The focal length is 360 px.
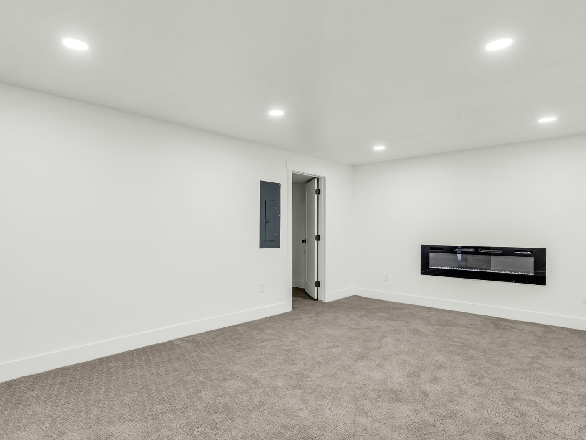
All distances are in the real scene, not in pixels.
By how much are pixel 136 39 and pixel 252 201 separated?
2.84 metres

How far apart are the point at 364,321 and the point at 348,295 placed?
168cm

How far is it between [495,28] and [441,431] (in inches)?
96.8

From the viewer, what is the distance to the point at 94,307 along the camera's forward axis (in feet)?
10.8

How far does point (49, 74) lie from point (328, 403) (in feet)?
10.7

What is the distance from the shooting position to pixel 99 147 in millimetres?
3398

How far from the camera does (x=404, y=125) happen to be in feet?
13.9

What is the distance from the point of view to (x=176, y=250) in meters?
4.01

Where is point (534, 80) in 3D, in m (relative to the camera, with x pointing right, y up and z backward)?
(1.90, 1.09, -3.02)

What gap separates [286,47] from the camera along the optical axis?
239 centimetres

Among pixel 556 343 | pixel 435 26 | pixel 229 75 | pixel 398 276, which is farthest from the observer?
pixel 398 276

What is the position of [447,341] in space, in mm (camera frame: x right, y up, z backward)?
(1724, -1373, -4111)

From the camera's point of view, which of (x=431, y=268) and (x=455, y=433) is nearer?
(x=455, y=433)

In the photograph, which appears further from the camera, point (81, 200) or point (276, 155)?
point (276, 155)

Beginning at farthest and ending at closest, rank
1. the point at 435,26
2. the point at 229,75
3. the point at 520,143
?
the point at 520,143
the point at 229,75
the point at 435,26

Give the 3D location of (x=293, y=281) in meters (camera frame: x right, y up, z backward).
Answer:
(-0.01, -1.33, -7.60)

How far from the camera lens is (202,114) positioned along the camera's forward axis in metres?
3.71

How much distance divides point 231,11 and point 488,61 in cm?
184

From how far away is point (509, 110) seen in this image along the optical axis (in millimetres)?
3755

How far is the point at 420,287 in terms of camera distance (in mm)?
5985

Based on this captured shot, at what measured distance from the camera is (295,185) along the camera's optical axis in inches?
301

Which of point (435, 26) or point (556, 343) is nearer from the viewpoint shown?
point (435, 26)

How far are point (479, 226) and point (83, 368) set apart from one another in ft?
17.7
